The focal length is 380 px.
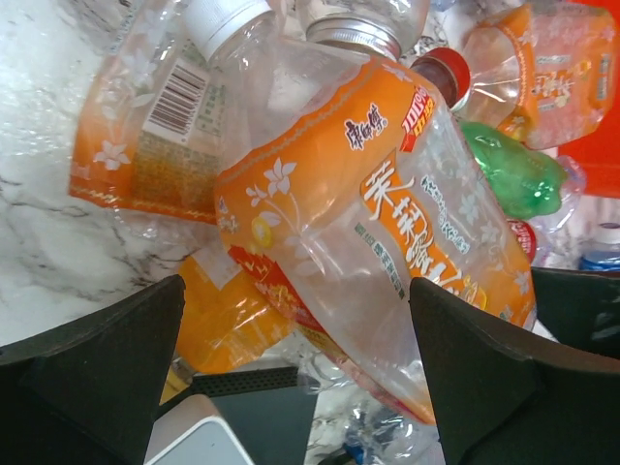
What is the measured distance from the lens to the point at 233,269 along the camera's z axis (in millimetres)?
182

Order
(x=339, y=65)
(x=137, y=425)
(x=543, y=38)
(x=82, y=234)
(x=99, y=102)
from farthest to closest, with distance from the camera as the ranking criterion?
(x=543, y=38) → (x=82, y=234) → (x=99, y=102) → (x=339, y=65) → (x=137, y=425)

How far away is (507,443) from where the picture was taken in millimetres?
76

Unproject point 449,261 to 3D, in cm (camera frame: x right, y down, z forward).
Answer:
(5.6, 1.0, 15.6)

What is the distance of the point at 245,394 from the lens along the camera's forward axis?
219 millimetres

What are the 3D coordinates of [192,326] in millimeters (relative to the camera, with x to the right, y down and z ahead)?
(-56, 41, 174)

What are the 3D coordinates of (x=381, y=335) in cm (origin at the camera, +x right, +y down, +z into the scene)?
(2.5, 3.6, 13.7)

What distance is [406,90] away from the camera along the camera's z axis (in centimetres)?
13.4

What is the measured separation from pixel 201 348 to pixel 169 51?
0.440ft

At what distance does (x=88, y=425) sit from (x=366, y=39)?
0.634 ft

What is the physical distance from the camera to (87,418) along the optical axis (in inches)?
3.37

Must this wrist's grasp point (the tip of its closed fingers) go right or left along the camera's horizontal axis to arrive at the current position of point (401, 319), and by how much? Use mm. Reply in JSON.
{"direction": "right", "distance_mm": 40}

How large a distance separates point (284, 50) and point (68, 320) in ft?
0.530

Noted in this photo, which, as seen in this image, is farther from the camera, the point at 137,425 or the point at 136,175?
the point at 136,175

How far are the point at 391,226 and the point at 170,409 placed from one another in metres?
0.147

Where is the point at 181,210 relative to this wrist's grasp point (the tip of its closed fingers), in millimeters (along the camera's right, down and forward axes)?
(-53, -31, 23)

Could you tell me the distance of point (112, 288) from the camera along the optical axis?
0.194 meters

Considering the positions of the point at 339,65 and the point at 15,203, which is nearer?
the point at 339,65

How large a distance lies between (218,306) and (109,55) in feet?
0.414

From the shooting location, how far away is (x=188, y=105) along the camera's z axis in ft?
0.547

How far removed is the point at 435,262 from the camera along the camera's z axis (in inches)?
5.99

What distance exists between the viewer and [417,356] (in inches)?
5.65

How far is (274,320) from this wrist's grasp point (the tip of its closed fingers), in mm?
45

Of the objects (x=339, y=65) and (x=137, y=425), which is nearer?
(x=137, y=425)

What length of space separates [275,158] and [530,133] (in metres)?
0.279

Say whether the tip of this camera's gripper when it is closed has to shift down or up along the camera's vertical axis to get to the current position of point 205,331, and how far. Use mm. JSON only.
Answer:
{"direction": "down", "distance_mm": 25}

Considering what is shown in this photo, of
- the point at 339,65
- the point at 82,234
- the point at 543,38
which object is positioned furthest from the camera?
the point at 543,38
